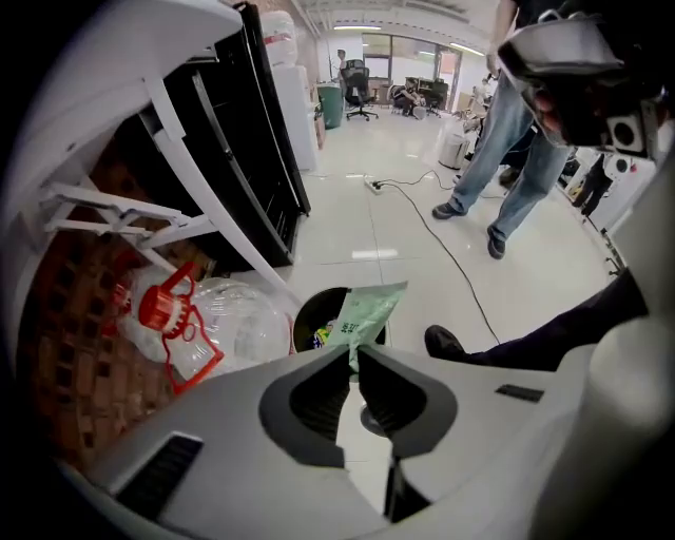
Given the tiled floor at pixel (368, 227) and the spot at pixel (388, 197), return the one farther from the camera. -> The spot at pixel (388, 197)
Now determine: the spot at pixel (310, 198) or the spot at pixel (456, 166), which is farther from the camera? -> The spot at pixel (456, 166)
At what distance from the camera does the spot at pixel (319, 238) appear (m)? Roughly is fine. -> 0.78m
